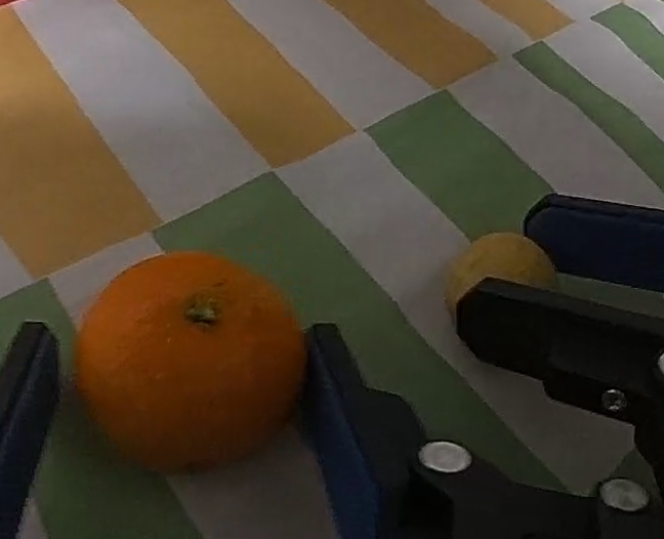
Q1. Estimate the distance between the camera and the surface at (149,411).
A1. I'd estimate 9.8 centimeters.

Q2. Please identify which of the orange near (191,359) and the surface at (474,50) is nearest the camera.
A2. It's the orange near (191,359).

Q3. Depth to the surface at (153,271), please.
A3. Maybe 10.7 centimeters.

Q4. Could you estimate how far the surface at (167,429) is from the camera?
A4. I'd estimate 9.9 centimeters.

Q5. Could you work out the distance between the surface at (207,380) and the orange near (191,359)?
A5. I'd say 0.4 centimeters.

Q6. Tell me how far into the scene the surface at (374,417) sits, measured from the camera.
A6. Estimated at 9.6 centimeters.

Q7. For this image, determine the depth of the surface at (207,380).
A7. The depth is 9.9 centimeters.

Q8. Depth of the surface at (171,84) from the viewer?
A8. 17.5 centimeters from the camera.

